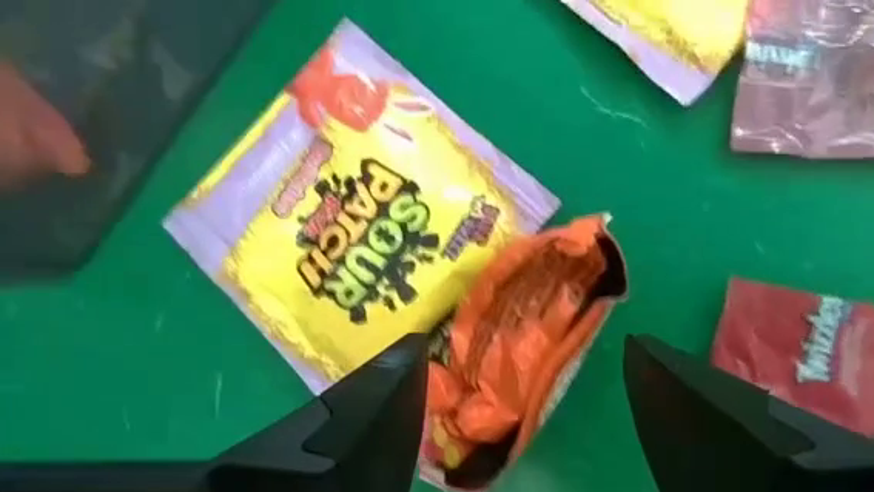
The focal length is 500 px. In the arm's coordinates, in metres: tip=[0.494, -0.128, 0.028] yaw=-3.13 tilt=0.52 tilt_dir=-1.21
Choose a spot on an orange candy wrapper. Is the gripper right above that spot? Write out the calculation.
Orange candy wrapper: at (517, 333)
Going straight down, the gripper lands at: (545, 360)
Gap right in the picture ≈ -0.008 m
Gap up in the picture ≈ 0.007 m
Picture right, in the arm's axes = (cos(yaw), sin(yaw)) = (cos(-3.13), sin(-3.13)) = (-1.000, -0.012)
Picture up, in the arm's axes = (-sin(yaw), cos(yaw)) = (0.012, -1.000)
Move = gap right * picture right + gap up * picture up = -0.008 * (-1.000, -0.012) + 0.007 * (0.012, -1.000) = (0.008, -0.007) m
Target = tip + move = (0.494, -0.128) + (0.008, -0.007) = (0.502, -0.135) m
Distance to move = sqrt(0.008^2 + (-0.007)^2) = 0.011 m
Lined up (within 0.02 m)? 0.011 < 0.02, so yes
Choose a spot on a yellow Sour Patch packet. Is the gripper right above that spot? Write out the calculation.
Yellow Sour Patch packet: at (347, 246)
Going straight down, the gripper lands at: (545, 360)
Gap right in the picture ≈ -0.054 m
Gap up in the picture ≈ 0.031 m
Picture right, in the arm's axes = (cos(yaw), sin(yaw)) = (cos(-3.13), sin(-3.13)) = (-1.000, -0.012)
Picture up, in the arm's axes = (-sin(yaw), cos(yaw)) = (0.012, -1.000)
Move = gap right * picture right + gap up * picture up = -0.054 * (-1.000, -0.012) + 0.031 * (0.012, -1.000) = (0.054, -0.030) m
Target = tip + move = (0.494, -0.128) + (0.054, -0.030) = (0.548, -0.158) m
Distance to move = sqrt(0.054^2 + (-0.030)^2) = 0.062 m
Lined up (within 0.02 m)? 0.062 >= 0.02, so no
